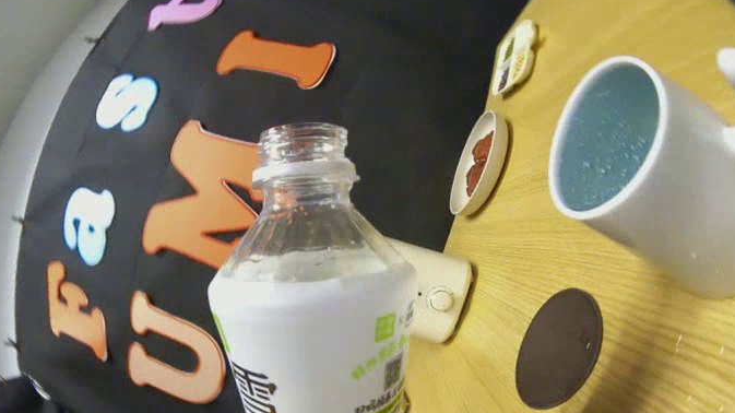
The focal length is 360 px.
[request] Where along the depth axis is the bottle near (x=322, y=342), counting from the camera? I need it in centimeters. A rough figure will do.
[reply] 7 cm
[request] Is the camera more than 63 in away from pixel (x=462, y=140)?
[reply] nope
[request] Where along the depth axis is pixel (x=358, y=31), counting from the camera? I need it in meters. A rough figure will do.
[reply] 0.76 m
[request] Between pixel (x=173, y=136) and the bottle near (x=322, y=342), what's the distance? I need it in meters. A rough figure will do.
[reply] 0.86 m
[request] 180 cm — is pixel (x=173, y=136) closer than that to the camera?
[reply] yep
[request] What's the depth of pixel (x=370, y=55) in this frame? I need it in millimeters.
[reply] 751 mm
